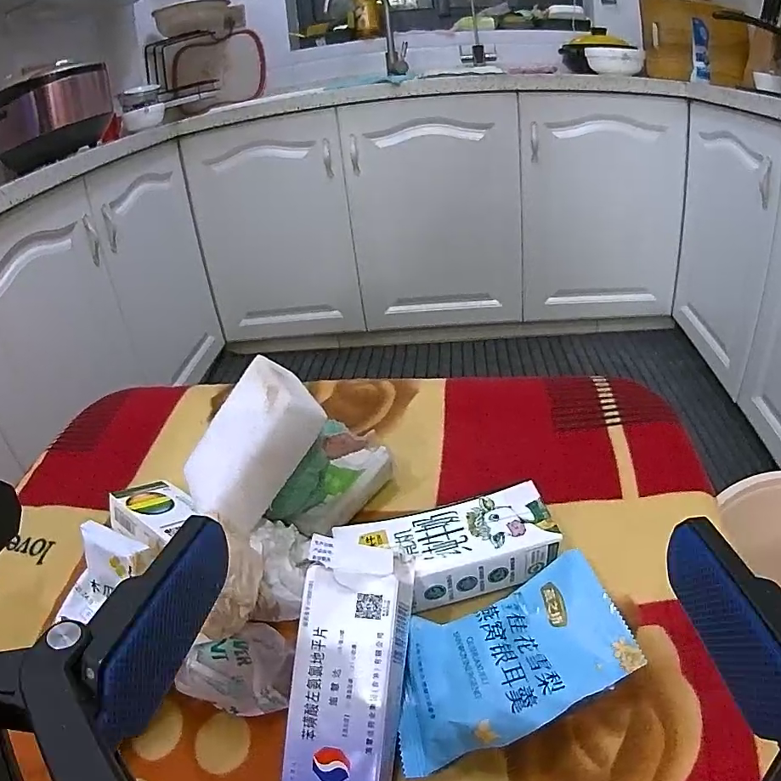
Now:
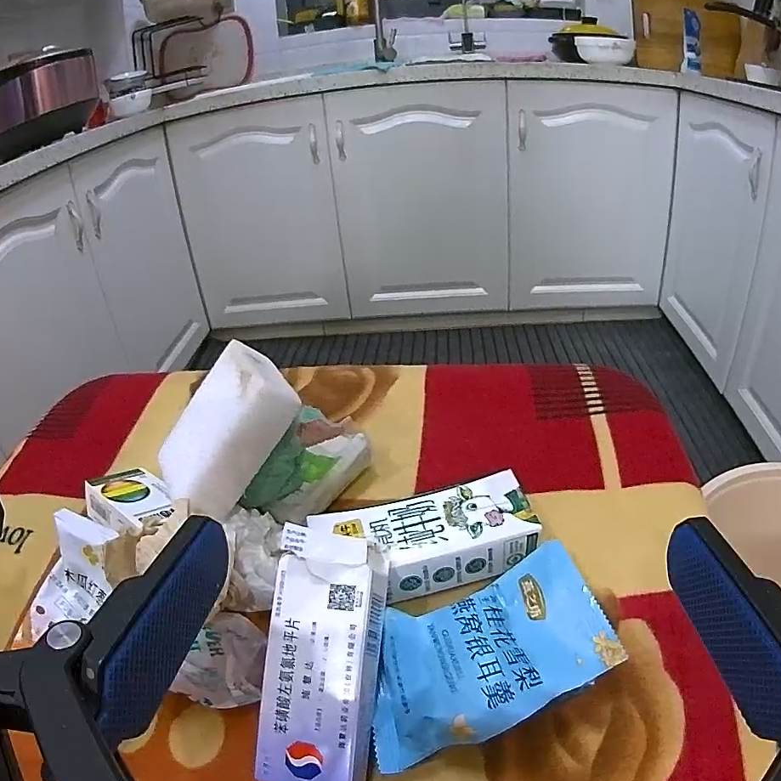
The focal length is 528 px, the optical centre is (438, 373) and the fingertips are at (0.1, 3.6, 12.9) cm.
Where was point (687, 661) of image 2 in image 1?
[703, 665]
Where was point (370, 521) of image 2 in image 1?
[394, 532]
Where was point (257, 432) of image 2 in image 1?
[284, 447]
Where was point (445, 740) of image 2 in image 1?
[470, 745]
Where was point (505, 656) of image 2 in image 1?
[528, 662]
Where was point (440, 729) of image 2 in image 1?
[465, 734]
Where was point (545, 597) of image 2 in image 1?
[566, 605]
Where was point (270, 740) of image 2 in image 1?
[298, 747]
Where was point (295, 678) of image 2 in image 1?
[323, 686]
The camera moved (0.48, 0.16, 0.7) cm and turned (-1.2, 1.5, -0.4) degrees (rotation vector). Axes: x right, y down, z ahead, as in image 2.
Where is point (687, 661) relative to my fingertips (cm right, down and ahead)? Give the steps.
Match in image 1: (703, 665)
Lens distortion: too large to triangulate
Depth by eye ≈ 21.5 cm
Right of the camera ≈ 12.6 cm
Down from the camera ≈ 14.5 cm
Offset = (right, down, depth) - fingertips = (12.6, 14.5, 21.5) - (0.1, 3.6, 12.9) = (12.5, 10.9, 8.6) cm
If I closed now, would that point be between the fingertips? no
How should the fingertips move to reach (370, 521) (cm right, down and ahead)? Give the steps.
Match in image 1: (394, 532)
Lens distortion: small
Without the rotation = (394, 532) rotated by (1.2, -1.5, 0.4) degrees = (379, 520)
Shift in x = 379 - 370 = 9 px, too small to triangulate
Depth by eye ≈ 26.6 cm
Right of the camera ≈ -3.6 cm
Down from the camera ≈ 7.7 cm
Offset = (right, down, depth) - fingertips = (-3.6, 7.7, 26.6) - (0.1, 3.6, 12.9) = (-3.7, 4.1, 13.7) cm
If I closed now, would that point be between the fingertips? no
